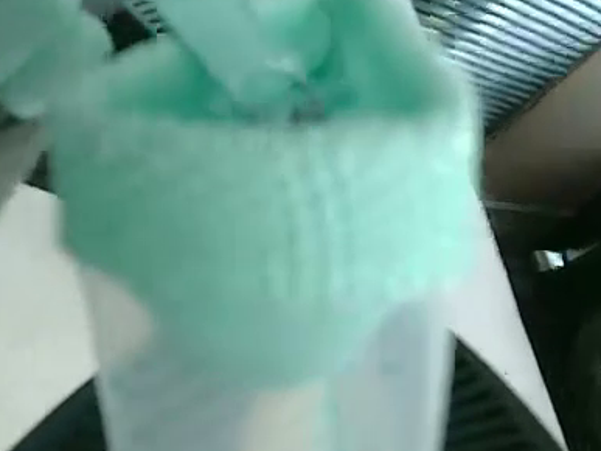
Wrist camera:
Input: Estimate the distance that separates the surface at (x=202, y=31) and the surface at (x=6, y=241).
Output: about 27.8 cm
Input: Which one is closer to the lens, the surface at (x=202, y=31) or the surface at (x=27, y=274), in this image?
Output: the surface at (x=202, y=31)
Input: Estimate how far from the lens the surface at (x=182, y=2) is.
Output: about 9.0 cm
Input: So how much further back is the surface at (x=6, y=241) than the surface at (x=479, y=381), then?
Output: about 23.6 cm
Input: Based on this photo, what's the distance between the surface at (x=55, y=319) and the surface at (x=311, y=80)?
Output: about 28.1 cm
Input: At what distance from the camera does the surface at (x=311, y=80) appear?
Output: about 9.3 cm
Input: The surface at (x=55, y=319) is how far from the camera?
Output: about 34.0 cm
